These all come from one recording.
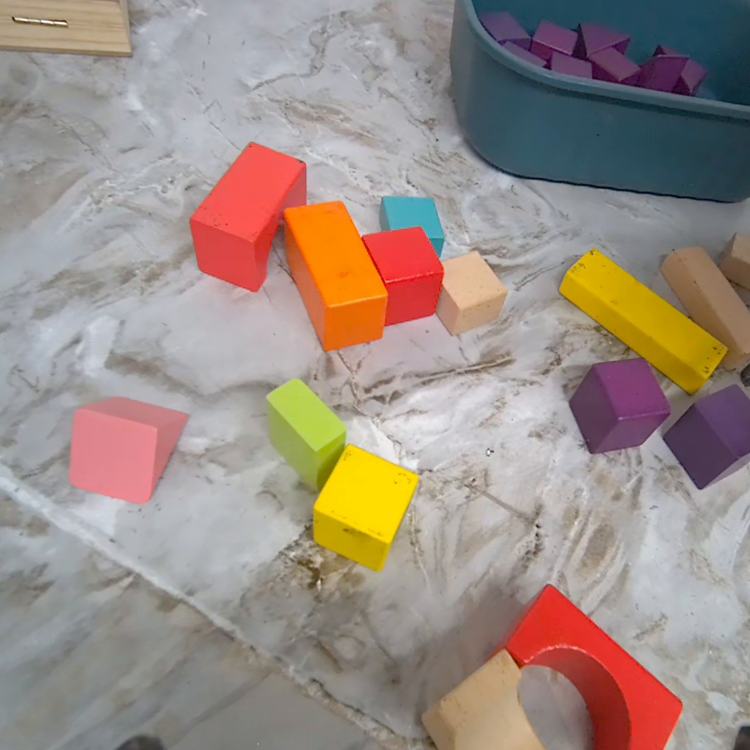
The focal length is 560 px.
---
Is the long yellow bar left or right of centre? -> right
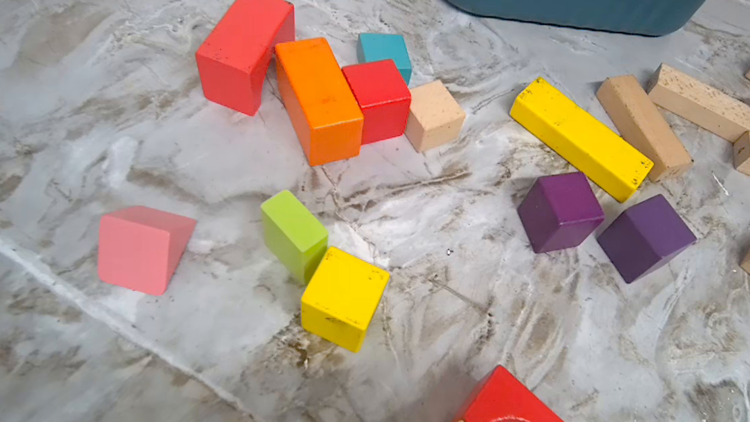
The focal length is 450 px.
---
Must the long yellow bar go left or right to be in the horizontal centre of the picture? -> left
